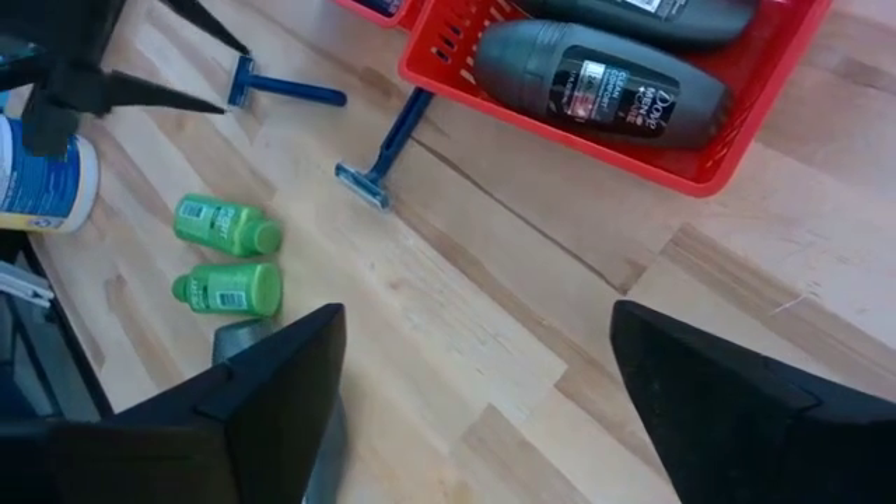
Of the red basket and the grey bottle, the one with the larger depth is the grey bottle.
The real width of the grey bottle is roughly 4 centimetres.
The actual distance between the grey bottle @ (602, 84) and the red basket @ (711, 171) is close to 6 centimetres.
In the real world, the longest dimension of the grey bottle is about 11 centimetres.
